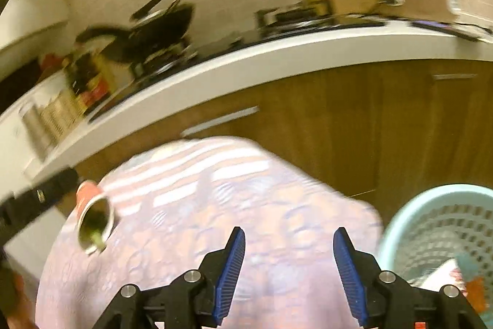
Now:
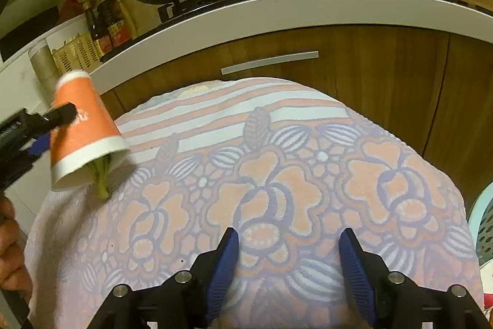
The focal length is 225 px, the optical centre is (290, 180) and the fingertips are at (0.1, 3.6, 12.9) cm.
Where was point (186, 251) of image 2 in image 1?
[163, 275]
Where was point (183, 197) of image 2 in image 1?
[159, 240]
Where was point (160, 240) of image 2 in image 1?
[146, 270]
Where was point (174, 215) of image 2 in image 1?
[154, 252]
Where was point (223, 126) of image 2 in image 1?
[183, 184]
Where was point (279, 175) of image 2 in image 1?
[215, 221]
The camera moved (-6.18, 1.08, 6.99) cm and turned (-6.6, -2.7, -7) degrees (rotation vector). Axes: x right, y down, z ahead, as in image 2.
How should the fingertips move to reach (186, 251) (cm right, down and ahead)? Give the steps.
Same point in image 1: (163, 275)
Lens distortion: too large to triangulate
Depth: about 13.7 cm
Right of the camera: about -7.1 cm
Down from the camera: about 4.9 cm
Offset = (right, down, depth) - fingertips = (-7.1, 4.9, 13.7) - (0.1, 3.6, 12.9) = (-7.2, 1.3, 0.8) cm
Between the fingers? no
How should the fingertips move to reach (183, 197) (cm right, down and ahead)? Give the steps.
Same point in image 1: (159, 240)
Lens distortion: too large to triangulate
Depth: about 16.7 cm
Right of the camera: about -8.7 cm
Down from the camera: about 1.4 cm
Offset = (right, down, depth) - fingertips = (-8.7, 1.4, 16.7) - (0.1, 3.6, 12.9) = (-8.8, -2.2, 3.8) cm
Between the fingers? no
